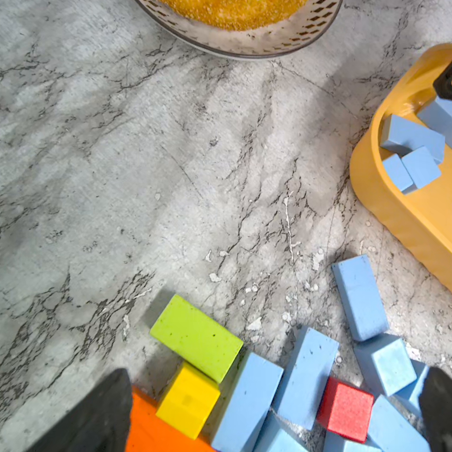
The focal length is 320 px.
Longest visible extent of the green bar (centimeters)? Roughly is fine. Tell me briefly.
Somewhere around 6 cm.
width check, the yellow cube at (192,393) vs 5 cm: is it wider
No.
